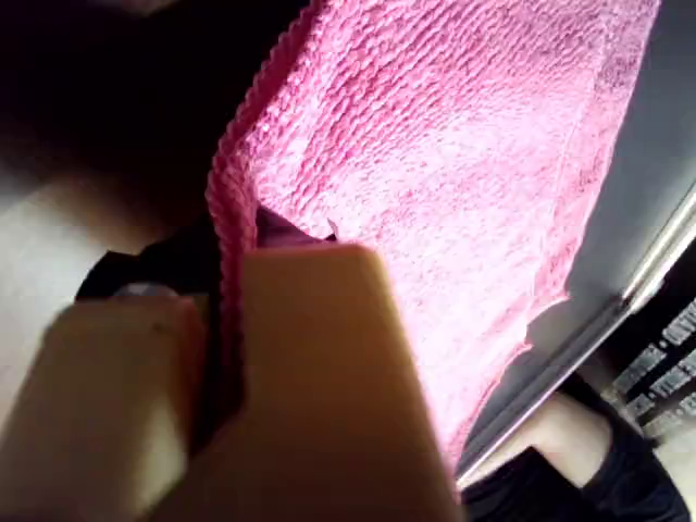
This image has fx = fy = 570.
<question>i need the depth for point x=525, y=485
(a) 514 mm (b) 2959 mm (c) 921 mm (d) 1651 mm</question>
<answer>c</answer>
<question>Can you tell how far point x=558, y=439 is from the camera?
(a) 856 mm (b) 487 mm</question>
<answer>a</answer>
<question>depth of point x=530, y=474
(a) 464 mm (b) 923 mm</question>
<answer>b</answer>
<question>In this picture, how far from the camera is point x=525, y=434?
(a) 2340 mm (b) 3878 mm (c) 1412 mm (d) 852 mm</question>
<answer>d</answer>
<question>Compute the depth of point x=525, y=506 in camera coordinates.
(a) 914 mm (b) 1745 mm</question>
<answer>a</answer>
